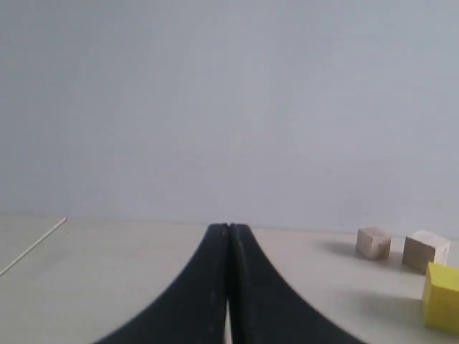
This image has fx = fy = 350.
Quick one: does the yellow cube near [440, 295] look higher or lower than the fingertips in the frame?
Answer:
The yellow cube near [440, 295] is lower in the frame.
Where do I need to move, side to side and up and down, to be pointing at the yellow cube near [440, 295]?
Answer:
0.260 m to the right and 0.243 m down, roughly.
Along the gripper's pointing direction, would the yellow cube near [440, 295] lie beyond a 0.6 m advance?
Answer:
nope
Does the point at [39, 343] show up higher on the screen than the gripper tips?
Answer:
Nope.
